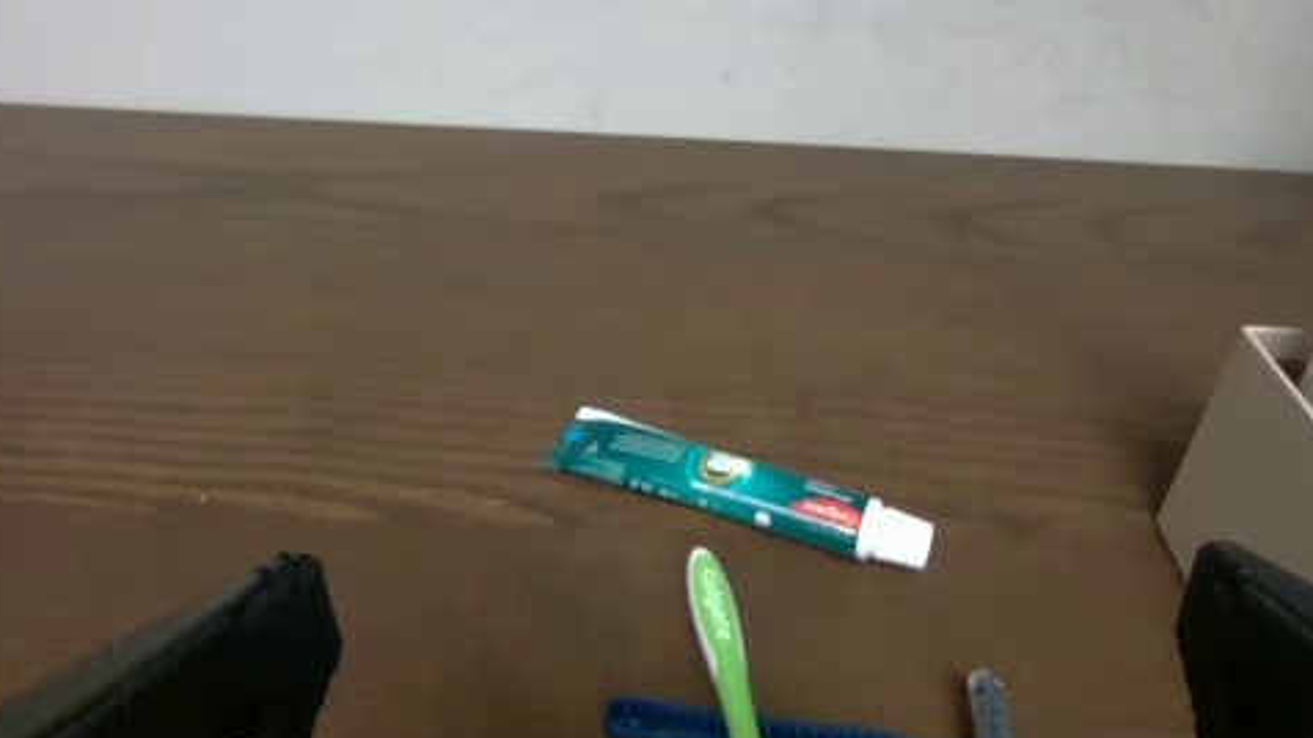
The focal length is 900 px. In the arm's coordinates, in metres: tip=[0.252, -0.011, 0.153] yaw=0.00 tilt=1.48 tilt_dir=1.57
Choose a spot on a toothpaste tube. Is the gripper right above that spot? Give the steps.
Toothpaste tube: pixel (615, 452)
Spot straight below the gripper: below the picture
Gap right in the picture ≈ -0.031 m
Gap up in the picture ≈ 0.189 m
Picture right, in the arm's axes = (cos(yaw), sin(yaw)) = (cos(0.00), sin(0.00)) = (1.000, 0.000)
Picture up, in the arm's axes = (-sin(yaw), cos(yaw)) = (0.000, 1.000)
Move = gap right · picture right + gap up · picture up = -0.031 · (1.000, 0.000) + 0.189 · (0.000, 1.000) = (-0.031, 0.189) m
Goal = tip + move = (0.252, -0.011) + (-0.031, 0.189) = (0.221, 0.178) m
Length of the move = √((-0.031)² + 0.189²) = 0.192 m
Lined up (within 0.02 m)? 0.192 ≥ 0.02, so no
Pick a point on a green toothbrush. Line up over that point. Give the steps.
Green toothbrush: pixel (708, 587)
Spot straight below the gripper: below the picture
Gap right in the picture ≈ 0.005 m
Gap up in the picture ≈ 0.125 m
Picture right, in the arm's axes = (cos(yaw), sin(yaw)) = (cos(0.00), sin(0.00)) = (1.000, 0.000)
Picture up, in the arm's axes = (-sin(yaw), cos(yaw)) = (0.000, 1.000)
Move = gap right · picture right + gap up · picture up = 0.005 · (1.000, 0.000) + 0.125 · (0.000, 1.000) = (0.005, 0.125) m
Goal = tip + move = (0.252, -0.011) + (0.005, 0.125) = (0.257, 0.114) m
Length of the move = √(0.005² + 0.125²) = 0.125 m
Lined up already (within 0.02 m)? 0.125 ≥ 0.02, so no
